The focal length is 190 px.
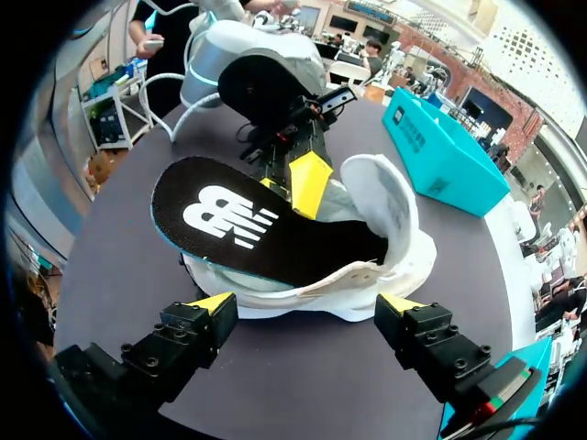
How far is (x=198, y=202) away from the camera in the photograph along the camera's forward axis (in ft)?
0.278

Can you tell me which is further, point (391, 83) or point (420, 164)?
point (391, 83)

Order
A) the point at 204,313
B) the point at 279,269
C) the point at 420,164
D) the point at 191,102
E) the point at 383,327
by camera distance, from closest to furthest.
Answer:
the point at 204,313
the point at 383,327
the point at 279,269
the point at 191,102
the point at 420,164

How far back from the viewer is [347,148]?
0.394 meters

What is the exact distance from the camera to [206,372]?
13.5 cm

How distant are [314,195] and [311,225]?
0.082 feet

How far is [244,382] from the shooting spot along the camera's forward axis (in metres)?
0.140

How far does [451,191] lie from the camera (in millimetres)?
341

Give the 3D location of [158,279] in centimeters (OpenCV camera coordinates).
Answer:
(-17.8, 6.4, 17.4)

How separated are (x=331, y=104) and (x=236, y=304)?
0.549ft

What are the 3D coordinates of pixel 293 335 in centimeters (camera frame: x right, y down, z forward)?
(-1.5, 11.7, 18.1)

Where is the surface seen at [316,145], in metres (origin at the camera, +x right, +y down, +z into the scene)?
(0.007, -0.056, 0.127)

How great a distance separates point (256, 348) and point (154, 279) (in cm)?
14.5

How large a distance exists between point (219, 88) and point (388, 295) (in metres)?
0.207

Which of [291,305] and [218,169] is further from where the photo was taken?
[291,305]

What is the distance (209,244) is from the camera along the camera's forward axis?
0.278 ft

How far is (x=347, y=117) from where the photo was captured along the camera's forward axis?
0.496 m

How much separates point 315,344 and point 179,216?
0.595ft

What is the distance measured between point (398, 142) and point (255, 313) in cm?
51.4

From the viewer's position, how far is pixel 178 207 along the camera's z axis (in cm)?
7.8

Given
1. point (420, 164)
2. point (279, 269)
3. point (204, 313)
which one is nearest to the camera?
point (204, 313)

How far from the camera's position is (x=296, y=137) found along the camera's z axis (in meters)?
0.141

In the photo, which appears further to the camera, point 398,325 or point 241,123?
point 241,123
